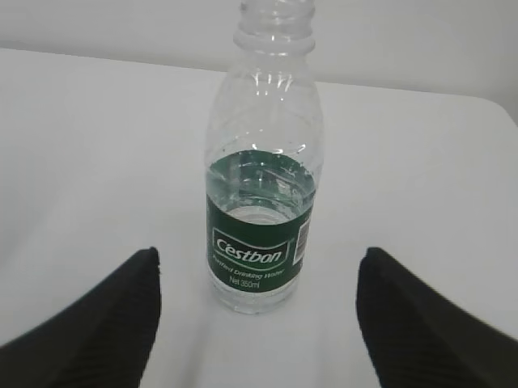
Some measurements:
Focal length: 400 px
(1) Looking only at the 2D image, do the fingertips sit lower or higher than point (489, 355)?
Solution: Higher
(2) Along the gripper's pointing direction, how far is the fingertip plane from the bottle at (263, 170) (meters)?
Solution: Around 0.066 meters
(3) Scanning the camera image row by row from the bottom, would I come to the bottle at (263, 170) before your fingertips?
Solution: No
